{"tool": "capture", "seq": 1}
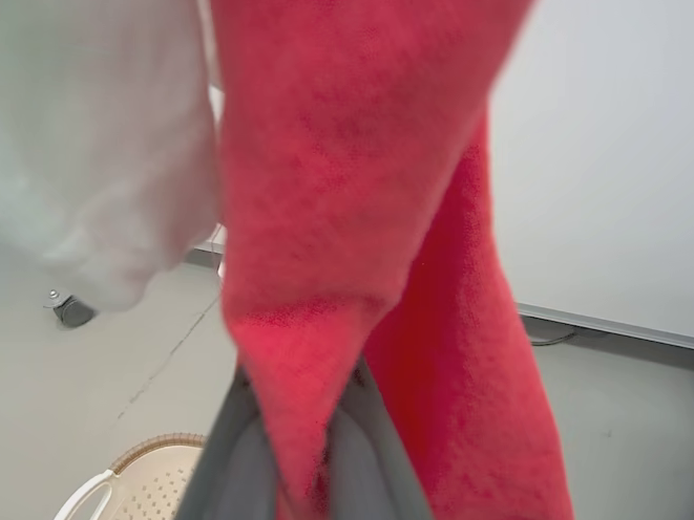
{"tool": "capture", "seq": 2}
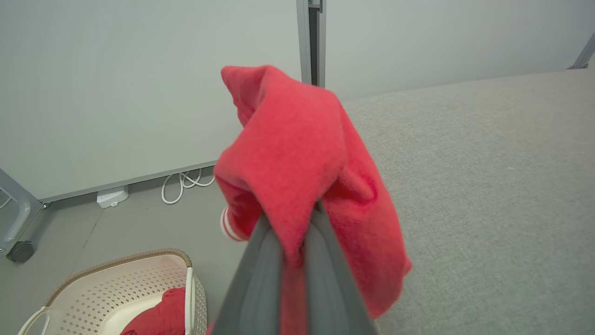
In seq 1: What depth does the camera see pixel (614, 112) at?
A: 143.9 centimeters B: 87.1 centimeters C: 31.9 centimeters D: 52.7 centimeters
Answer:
D: 52.7 centimeters
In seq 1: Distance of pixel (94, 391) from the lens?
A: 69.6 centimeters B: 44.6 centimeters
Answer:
A: 69.6 centimeters
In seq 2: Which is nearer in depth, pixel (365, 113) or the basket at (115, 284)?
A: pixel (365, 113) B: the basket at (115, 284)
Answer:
A: pixel (365, 113)
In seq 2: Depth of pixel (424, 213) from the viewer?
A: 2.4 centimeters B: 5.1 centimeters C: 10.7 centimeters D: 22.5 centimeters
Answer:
D: 22.5 centimeters
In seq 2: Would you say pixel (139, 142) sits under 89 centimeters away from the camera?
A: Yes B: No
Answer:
A: Yes
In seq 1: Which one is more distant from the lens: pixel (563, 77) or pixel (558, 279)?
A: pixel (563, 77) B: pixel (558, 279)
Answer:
B: pixel (558, 279)
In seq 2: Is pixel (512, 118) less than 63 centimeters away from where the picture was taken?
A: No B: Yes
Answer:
B: Yes
